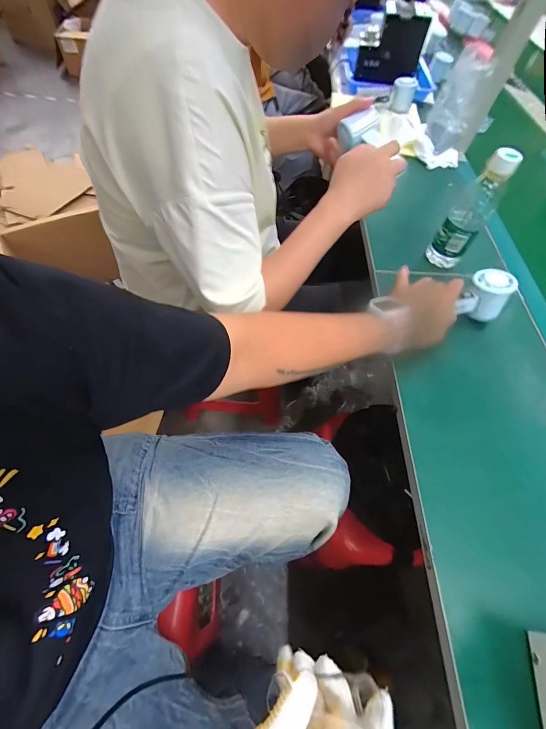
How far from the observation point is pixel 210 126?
29.0 centimetres

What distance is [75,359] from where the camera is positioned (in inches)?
6.89

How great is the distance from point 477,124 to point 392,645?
1361mm

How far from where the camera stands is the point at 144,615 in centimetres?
39.8

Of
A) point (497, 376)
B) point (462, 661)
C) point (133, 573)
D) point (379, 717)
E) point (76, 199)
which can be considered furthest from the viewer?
point (76, 199)

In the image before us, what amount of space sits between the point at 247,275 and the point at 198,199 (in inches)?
4.17

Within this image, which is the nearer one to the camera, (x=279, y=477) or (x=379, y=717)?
(x=379, y=717)

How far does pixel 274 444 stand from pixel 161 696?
33.6 cm

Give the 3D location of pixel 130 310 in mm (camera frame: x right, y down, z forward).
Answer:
(-104, -40, 224)

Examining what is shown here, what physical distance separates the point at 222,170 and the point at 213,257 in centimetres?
8.9

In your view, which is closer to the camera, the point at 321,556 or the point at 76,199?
the point at 321,556

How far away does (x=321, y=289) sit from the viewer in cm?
73.8

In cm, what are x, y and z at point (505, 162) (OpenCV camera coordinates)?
(32.4, -28.1, 42.5)

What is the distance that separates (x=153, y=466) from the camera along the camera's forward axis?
1.330ft

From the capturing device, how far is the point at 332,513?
0.387 m

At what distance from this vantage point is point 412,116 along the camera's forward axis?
88.9 centimetres

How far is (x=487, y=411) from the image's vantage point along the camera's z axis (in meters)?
0.442

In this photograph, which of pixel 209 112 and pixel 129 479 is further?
pixel 129 479

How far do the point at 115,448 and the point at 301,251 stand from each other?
0.391 metres

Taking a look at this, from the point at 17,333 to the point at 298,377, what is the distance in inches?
11.60

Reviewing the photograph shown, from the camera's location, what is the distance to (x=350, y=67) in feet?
3.585

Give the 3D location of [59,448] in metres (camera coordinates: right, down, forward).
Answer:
(-0.126, 0.049, 0.180)

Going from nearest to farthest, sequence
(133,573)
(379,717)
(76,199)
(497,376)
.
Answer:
(379,717) → (133,573) → (497,376) → (76,199)
